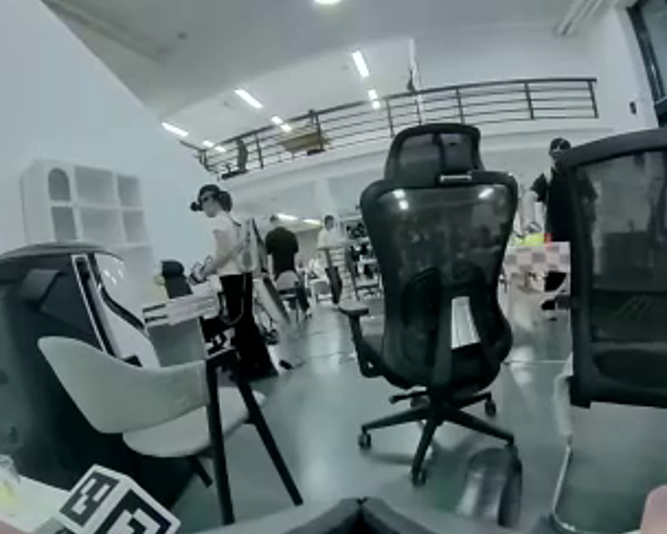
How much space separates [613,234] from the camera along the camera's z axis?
1.851ft

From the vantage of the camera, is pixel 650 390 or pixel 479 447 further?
pixel 479 447

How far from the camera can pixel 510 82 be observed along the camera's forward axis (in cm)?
499.3

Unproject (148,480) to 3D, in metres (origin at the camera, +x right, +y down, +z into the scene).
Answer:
(-0.719, 0.755, 0.991)

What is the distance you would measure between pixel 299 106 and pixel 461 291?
622.7 centimetres

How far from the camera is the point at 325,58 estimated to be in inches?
227.81

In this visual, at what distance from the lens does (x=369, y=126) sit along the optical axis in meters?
5.899

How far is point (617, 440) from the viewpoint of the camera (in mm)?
879

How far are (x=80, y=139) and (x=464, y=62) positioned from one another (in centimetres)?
576.8

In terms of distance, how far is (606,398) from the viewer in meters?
0.585

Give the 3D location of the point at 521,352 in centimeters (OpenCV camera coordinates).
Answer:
(131.2, 55.9, 203.6)

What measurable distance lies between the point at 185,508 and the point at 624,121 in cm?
674.7

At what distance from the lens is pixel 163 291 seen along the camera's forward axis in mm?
2793

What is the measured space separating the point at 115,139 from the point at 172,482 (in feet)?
9.596

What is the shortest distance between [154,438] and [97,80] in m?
3.305

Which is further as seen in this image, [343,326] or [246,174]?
[246,174]

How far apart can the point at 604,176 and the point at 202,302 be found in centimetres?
267.5

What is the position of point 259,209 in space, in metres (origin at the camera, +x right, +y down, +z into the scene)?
(-1.418, -1.122, 6.482)

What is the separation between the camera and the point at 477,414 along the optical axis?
1349 mm

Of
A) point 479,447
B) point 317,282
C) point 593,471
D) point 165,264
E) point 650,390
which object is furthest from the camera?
point 317,282

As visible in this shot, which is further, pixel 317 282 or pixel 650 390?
pixel 317 282

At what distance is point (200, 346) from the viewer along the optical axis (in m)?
2.674

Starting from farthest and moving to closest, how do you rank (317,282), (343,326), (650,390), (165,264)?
(317,282) → (343,326) → (165,264) → (650,390)
